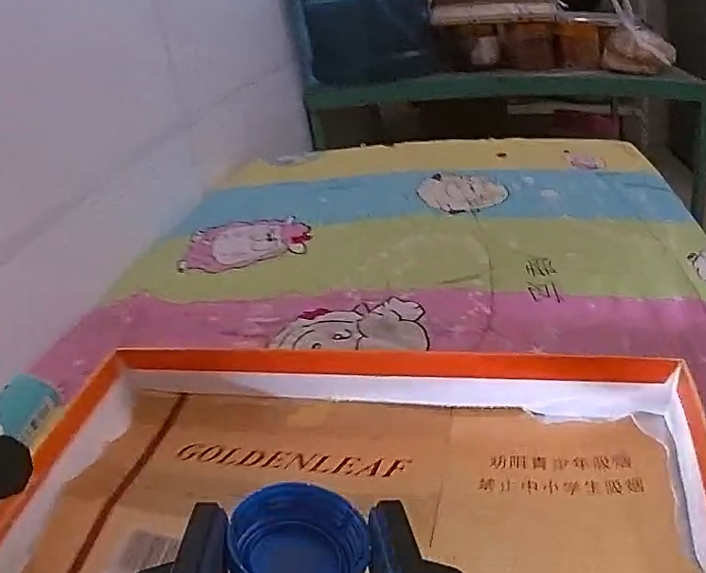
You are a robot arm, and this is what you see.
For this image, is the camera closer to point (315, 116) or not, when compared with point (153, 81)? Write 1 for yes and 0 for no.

0

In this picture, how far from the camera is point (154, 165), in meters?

about 0.58 metres

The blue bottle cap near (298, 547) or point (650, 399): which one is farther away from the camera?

point (650, 399)

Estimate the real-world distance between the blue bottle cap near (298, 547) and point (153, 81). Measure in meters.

about 0.58 metres

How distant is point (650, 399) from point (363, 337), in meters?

about 0.17 metres

